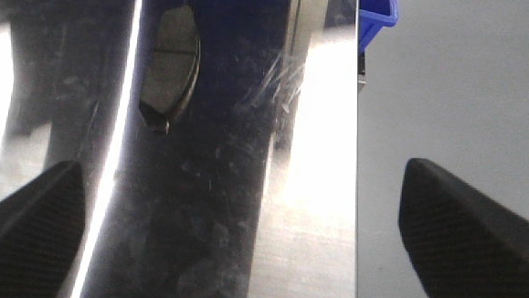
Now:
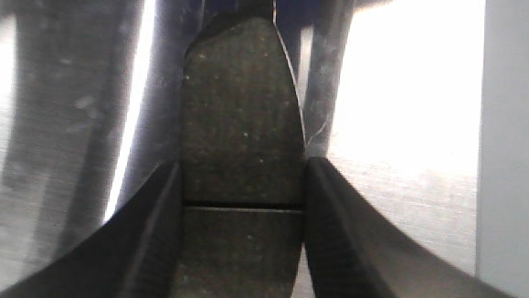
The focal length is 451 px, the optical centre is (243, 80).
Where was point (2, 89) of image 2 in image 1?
[8, 71]
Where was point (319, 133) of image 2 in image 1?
[245, 102]
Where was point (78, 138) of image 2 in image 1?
[63, 103]
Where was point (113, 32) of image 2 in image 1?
[96, 36]
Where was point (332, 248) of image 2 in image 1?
on the gripper
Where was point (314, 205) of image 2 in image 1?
on the gripper
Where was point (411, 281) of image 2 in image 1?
on the gripper
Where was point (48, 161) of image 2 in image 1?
[39, 118]
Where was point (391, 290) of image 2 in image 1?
on the gripper
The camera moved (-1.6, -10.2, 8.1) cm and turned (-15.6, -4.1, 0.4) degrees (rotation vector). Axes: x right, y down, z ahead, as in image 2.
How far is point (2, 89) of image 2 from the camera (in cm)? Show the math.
Match in image 1: (8, 71)
Lens distortion: small
With the camera's turn undone = (8, 71) rotated by (15.6, 4.1, -0.4) degrees = (38, -52)
Parallax in y = -52 - 89 = -141 px
Pixels from centre = -52 - 80 = -132 px
Depth = (focal length * move down - pixels from centre * move ahead) / parallax = (451 * (-10.2) - (-132) * 8.1) / (-141) = (-4600.2 - (-1069.2)) / (-141) = -3531 / (-141) = 25.0 cm
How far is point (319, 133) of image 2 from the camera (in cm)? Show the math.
Match in image 1: (245, 102)
Lens distortion: small
With the camera's turn undone = (245, 102) rotated by (15.6, 4.1, -0.4) degrees = (278, -23)
Parallax in y = -23 - 133 = -156 px
Pixels from centre = -23 - 80 = -103 px
Depth = (focal length * move down - pixels from centre * move ahead) / parallax = (451 * (-10.2) - (-103) * 8.1) / (-156) = (-4600.2 - (-834.3)) / (-156) = -3765.9 / (-156) = 24.1 cm
